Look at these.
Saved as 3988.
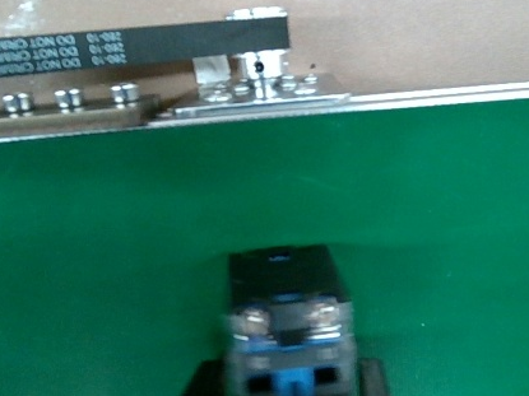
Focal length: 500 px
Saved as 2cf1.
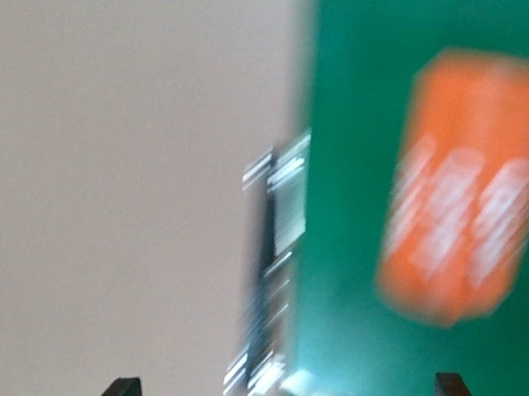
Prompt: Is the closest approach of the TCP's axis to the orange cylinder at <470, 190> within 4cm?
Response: no

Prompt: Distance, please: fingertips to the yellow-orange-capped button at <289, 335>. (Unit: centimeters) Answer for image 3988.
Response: 5.7cm

